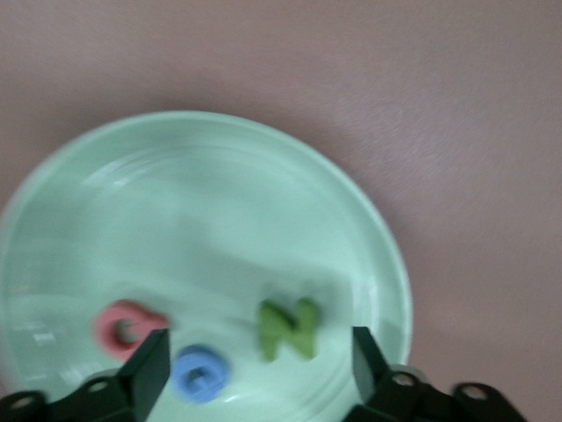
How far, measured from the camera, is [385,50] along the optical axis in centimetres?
15.6

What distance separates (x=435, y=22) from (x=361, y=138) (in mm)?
60

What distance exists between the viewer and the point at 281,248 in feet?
0.565

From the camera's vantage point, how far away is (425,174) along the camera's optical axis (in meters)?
0.166

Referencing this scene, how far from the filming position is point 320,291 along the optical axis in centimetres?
17.5

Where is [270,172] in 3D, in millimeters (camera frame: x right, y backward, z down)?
(-6, -162, -19)

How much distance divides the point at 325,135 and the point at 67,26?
13.4 centimetres

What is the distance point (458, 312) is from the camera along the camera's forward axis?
0.586 ft

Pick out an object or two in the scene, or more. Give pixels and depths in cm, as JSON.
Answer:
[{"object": "blue letter", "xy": [200, 374], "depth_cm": 18.6}, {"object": "mint green plate", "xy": [220, 176], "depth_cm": 16.5}]

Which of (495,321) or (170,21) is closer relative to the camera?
(170,21)

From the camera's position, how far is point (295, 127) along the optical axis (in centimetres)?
16.5

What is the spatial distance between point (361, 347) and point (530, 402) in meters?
0.132

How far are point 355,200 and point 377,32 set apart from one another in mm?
79

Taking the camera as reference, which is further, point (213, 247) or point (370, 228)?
point (213, 247)

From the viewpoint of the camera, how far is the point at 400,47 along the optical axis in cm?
15.5

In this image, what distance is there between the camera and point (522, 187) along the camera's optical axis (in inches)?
6.48

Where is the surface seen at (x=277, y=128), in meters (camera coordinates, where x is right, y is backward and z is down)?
(-0.002, -0.165, -0.041)
